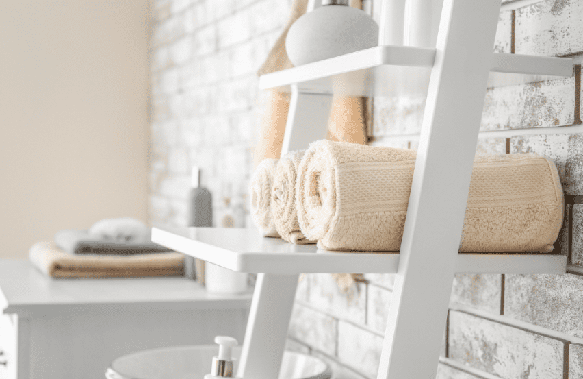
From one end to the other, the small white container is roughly 0.08 meters.
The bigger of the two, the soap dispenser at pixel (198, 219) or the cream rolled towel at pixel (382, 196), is the cream rolled towel.
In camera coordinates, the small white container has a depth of 1.81 meters.
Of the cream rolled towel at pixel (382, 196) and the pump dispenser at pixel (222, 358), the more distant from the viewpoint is the pump dispenser.
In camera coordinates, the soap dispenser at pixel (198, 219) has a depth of 1.97 meters.
